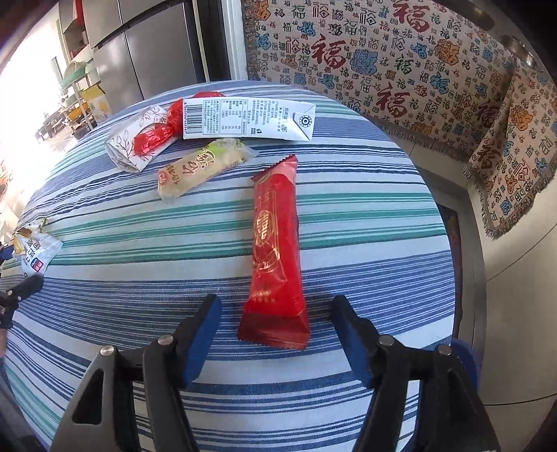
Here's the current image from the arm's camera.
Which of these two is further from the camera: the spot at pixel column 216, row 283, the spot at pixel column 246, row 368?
the spot at pixel column 216, row 283
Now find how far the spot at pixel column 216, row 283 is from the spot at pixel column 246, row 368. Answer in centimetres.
5.6 centimeters
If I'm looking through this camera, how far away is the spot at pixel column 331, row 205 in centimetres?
16.4 centimeters
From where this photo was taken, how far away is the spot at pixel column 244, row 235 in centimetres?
15.0 centimeters
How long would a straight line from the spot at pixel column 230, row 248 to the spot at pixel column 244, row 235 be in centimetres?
1.4 centimeters
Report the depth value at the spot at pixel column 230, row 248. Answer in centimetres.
14.5 centimeters
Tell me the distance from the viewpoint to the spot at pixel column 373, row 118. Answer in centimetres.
62.0 centimeters
